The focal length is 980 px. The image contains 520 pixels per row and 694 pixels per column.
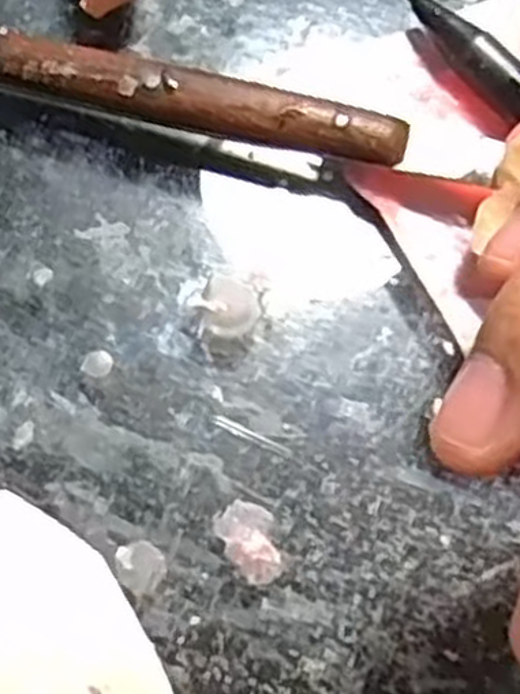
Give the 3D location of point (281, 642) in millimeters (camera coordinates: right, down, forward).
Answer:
(3, 43, 152)

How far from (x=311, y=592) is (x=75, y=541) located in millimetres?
38

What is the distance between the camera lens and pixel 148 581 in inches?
5.83

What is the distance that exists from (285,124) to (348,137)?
0.035 ft

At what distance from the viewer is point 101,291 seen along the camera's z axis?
0.163 m

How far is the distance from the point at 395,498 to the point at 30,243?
2.85 inches

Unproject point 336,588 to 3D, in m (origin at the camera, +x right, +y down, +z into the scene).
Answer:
(0.011, 0.036, 0.155)

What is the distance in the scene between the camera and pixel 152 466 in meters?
0.157

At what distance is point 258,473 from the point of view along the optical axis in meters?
0.159

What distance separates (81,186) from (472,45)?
7.3 centimetres

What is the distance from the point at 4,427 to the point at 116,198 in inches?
1.72

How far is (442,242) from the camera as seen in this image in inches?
6.63

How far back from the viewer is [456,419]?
0.116m

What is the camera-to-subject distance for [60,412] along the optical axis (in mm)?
156

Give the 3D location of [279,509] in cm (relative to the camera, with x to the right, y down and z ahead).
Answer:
(0.3, 2.5, 15.8)

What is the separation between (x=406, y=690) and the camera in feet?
0.497

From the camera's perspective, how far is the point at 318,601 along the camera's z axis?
0.154m

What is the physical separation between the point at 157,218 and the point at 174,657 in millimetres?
69
